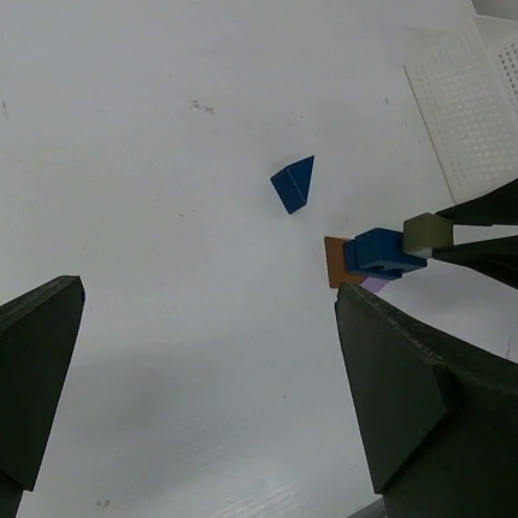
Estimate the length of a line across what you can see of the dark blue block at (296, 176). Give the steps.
Actual size ≈ 3.5 cm
Endpoints: (290, 165), (308, 198)
Apparent size = √((308 − 290)² + (198 − 165)²) = 38 px
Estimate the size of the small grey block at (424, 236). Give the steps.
Actual size ≈ 3.8 cm
Endpoints: (404, 236), (452, 236)
Apparent size = 452 − 404 = 48 px
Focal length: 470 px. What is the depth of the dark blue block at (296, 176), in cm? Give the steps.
Depth = focal length × actual size / apparent size = 470 × 3.5 / 38 = 43.3 cm
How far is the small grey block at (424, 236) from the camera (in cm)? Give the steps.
Depth = focal length × actual size / apparent size = 470 × 3.8 / 48 = 37.2 cm
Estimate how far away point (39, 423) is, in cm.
11.9
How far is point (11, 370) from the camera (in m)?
0.103
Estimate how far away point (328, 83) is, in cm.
54.5
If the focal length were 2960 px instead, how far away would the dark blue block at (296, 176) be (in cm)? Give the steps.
Depth = focal length × actual size / apparent size = 2960 × 3.5 / 38 = 272.6 cm
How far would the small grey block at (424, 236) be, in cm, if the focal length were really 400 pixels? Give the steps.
Depth = focal length × actual size / apparent size = 400 × 3.8 / 48 = 31.7 cm
